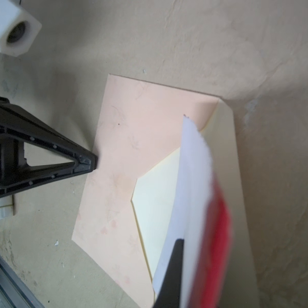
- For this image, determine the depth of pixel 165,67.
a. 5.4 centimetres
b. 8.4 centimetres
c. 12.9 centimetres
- c.
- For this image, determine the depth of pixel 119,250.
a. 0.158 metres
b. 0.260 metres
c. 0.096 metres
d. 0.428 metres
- a.
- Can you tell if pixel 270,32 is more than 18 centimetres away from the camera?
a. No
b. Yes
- a.
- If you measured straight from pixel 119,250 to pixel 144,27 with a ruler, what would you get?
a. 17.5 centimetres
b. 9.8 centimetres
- a.
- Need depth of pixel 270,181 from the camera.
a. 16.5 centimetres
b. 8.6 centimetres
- b.
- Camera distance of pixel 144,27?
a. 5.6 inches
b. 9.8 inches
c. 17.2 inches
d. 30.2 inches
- a.
